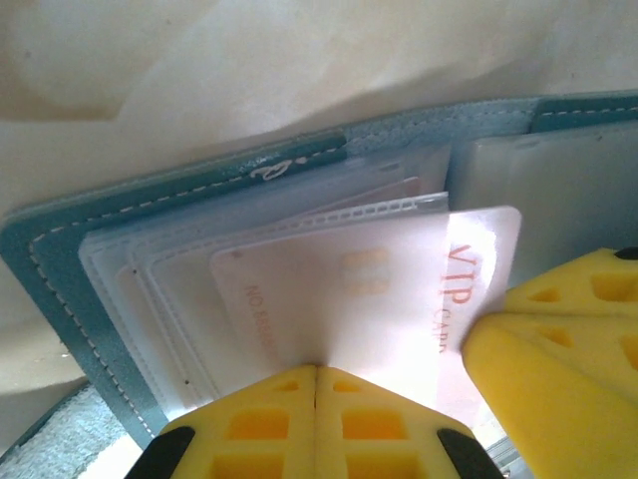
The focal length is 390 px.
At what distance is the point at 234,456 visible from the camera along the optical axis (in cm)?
6.0

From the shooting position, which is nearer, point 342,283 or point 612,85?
point 342,283

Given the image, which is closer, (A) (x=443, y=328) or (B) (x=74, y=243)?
(B) (x=74, y=243)

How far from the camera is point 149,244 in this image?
0.066 m

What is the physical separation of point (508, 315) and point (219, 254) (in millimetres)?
58

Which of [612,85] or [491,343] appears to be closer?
[491,343]

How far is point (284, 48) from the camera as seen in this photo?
0.200 ft

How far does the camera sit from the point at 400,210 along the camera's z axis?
0.071 m

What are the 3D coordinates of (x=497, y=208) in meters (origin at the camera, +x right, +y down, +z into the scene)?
(0.032, -0.006, 0.067)

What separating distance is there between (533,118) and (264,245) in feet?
0.216

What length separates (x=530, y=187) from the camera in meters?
0.089

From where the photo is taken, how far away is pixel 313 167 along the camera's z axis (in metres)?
0.073

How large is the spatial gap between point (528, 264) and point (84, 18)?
0.106 m

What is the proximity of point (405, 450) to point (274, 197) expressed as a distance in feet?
0.151

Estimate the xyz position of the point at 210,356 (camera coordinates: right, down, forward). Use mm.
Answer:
(-21, 23, 80)

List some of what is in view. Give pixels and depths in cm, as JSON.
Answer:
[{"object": "pale credit card", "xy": [379, 289], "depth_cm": 7.7}]

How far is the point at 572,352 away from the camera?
0.220 ft

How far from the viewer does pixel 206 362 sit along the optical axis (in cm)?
8.1
